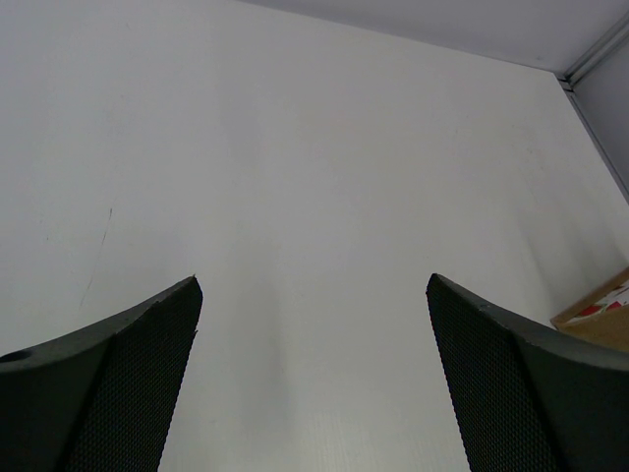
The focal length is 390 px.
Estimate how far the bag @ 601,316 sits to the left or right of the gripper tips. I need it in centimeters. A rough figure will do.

Right 32 centimeters.

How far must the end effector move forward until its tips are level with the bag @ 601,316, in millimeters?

124 millimeters.

